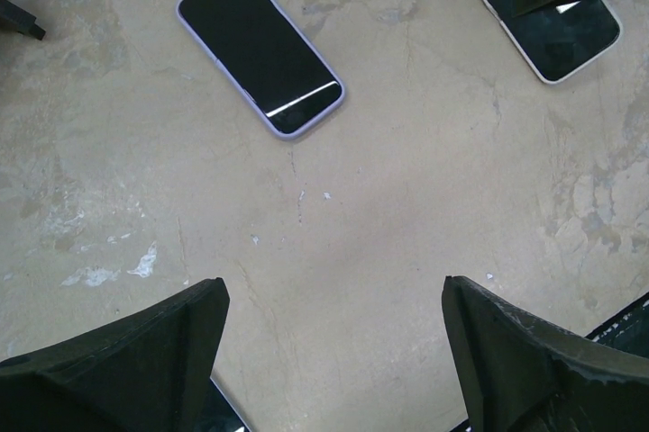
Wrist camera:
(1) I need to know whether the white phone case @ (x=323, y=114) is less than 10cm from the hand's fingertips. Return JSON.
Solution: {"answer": false}
